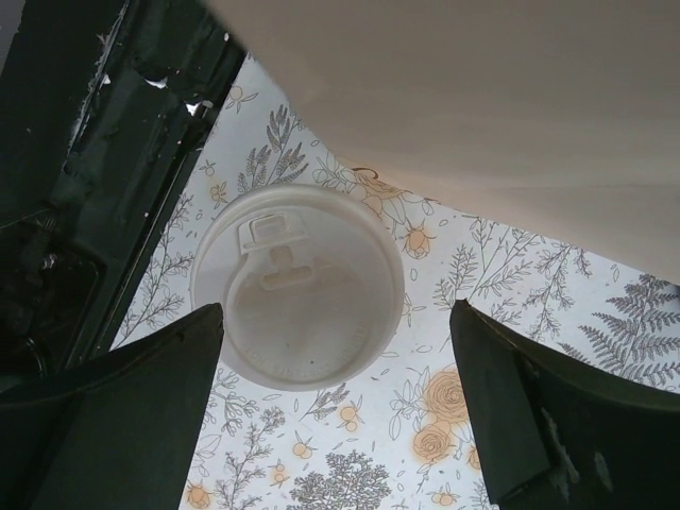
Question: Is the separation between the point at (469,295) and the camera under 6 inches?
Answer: Nope.

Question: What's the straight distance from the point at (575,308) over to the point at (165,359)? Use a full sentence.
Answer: The point at (575,308) and the point at (165,359) are 10.9 inches apart.

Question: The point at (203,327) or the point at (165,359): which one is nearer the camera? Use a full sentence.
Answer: Of the point at (203,327) and the point at (165,359), nearest the camera position is the point at (165,359).

